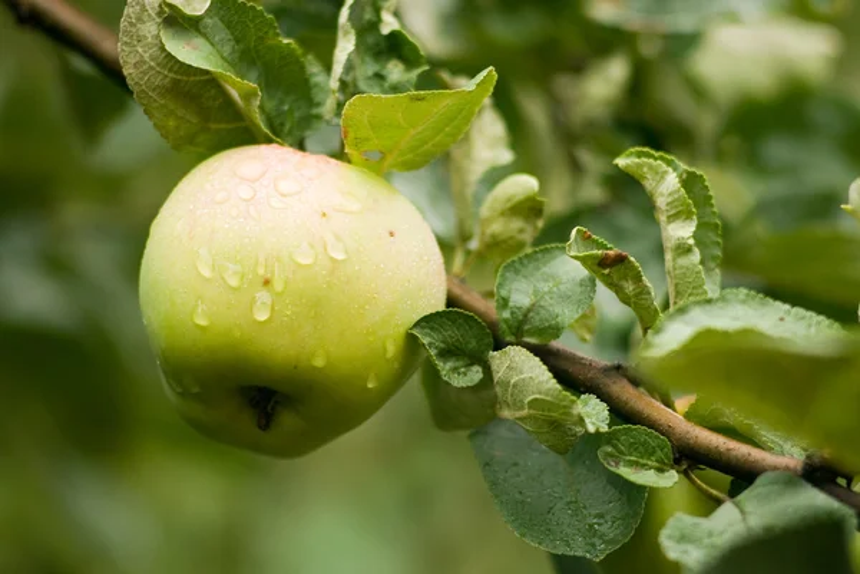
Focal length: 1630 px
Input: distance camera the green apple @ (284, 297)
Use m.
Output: Roughly 0.368 meters from the viewpoint.
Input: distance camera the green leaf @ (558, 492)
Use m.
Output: Roughly 0.394 meters from the viewpoint.
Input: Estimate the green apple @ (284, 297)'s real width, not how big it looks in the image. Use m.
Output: Somewhere near 0.069 meters.
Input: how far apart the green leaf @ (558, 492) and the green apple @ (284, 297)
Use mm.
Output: It comes to 83 millimeters.
